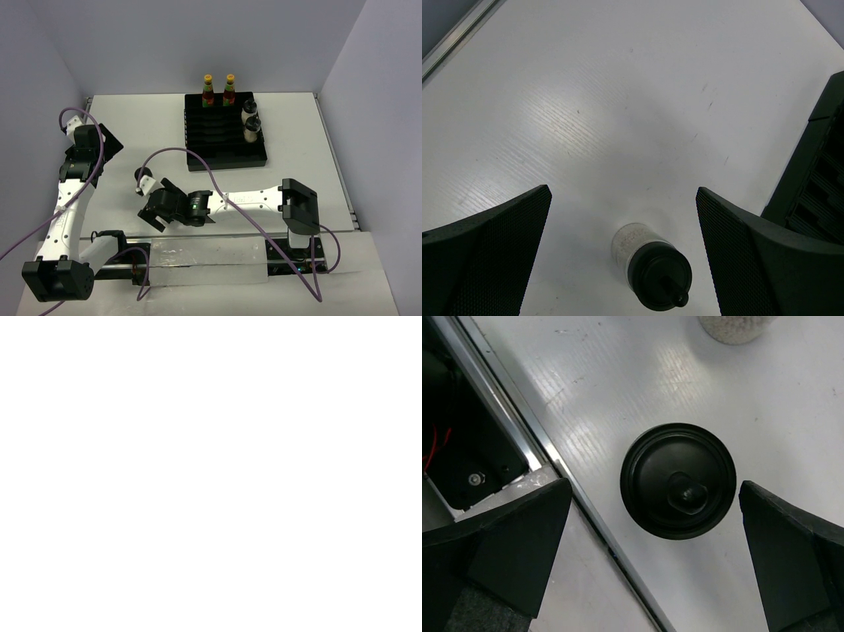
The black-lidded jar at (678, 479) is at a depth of 13.5 centimeters.
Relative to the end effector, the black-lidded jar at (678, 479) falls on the right.
